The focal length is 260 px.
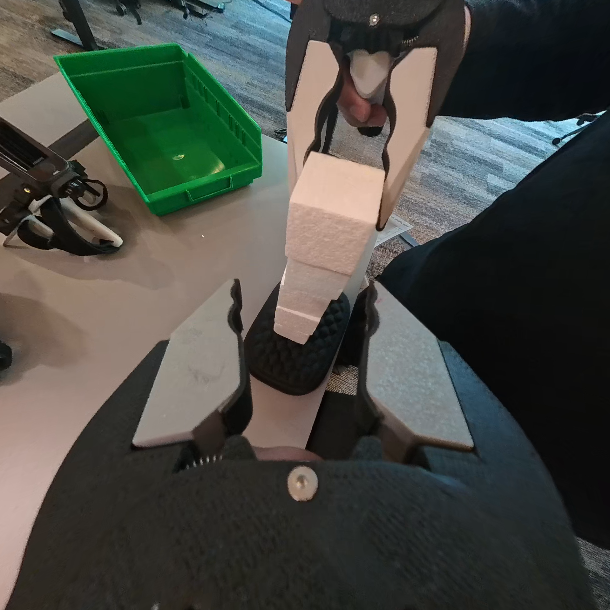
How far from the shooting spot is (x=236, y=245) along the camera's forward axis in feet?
1.439

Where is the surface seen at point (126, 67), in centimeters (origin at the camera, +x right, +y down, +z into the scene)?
(-32.2, -43.0, 46.3)

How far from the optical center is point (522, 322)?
0.709 feet

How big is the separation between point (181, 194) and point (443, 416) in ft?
1.509

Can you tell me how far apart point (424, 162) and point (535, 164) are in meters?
1.072

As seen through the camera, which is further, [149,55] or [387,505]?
[149,55]

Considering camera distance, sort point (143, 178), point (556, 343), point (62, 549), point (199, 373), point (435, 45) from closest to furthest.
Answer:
point (62, 549) → point (199, 373) → point (435, 45) → point (556, 343) → point (143, 178)

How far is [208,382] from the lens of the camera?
7.5 cm

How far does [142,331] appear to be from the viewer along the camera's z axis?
0.355 metres

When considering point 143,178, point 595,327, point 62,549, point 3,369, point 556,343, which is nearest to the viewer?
point 62,549

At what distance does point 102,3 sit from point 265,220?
10.685ft

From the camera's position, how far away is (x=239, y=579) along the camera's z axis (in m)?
0.039

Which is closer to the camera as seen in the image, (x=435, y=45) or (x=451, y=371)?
(x=451, y=371)

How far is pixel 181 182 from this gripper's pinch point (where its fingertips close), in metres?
0.447

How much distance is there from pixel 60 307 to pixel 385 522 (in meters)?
0.465

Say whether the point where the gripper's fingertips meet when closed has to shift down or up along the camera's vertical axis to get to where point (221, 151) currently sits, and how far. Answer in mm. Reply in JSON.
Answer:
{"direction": "up", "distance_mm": 300}

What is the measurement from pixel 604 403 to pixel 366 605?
9.02 inches

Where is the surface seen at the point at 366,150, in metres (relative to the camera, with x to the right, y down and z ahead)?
(0.451, -1.130, 1.876)

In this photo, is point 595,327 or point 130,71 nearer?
point 595,327

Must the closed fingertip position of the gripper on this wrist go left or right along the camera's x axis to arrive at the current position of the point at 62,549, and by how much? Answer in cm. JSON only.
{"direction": "left", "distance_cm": 4.2}

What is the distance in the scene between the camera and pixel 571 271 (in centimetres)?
19.0

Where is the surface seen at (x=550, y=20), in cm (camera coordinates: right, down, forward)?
(20.3, -23.4, 21.1)

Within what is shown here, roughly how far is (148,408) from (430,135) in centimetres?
268.8

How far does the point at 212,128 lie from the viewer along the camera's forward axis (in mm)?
527

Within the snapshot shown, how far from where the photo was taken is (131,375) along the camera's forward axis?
77 mm

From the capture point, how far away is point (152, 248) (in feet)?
1.345

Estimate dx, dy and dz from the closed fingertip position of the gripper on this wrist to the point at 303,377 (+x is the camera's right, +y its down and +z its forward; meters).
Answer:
(-0.002, 0.114, 0.195)
